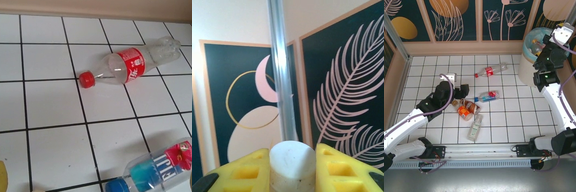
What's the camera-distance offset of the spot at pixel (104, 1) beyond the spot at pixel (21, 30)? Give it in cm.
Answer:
9.9 centimetres.
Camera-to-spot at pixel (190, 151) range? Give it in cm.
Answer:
32.2 centimetres.
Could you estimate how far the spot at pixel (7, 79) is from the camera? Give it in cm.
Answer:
39.3 centimetres.
